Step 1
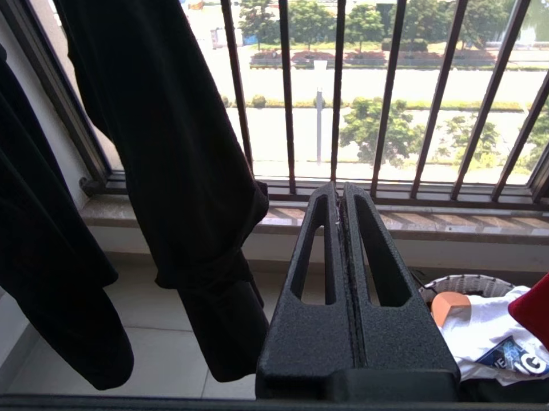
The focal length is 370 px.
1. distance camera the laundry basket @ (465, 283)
918 millimetres
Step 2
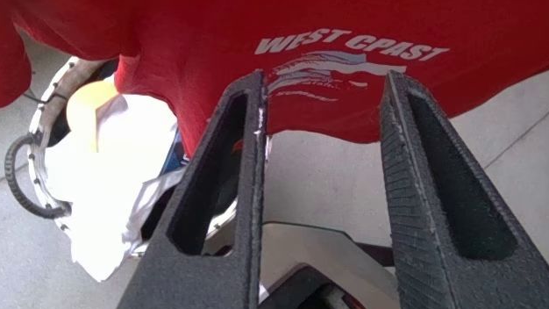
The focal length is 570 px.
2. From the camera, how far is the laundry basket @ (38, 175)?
863 millimetres
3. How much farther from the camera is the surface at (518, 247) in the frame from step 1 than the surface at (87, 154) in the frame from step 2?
269 millimetres
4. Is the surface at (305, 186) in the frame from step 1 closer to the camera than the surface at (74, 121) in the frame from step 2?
no
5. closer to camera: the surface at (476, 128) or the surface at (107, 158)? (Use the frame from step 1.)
the surface at (476, 128)
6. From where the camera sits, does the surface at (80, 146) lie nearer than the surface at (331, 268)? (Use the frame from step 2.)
yes
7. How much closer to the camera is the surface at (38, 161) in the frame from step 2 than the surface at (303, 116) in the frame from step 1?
187 millimetres
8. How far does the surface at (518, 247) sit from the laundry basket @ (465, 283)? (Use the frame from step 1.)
410 millimetres
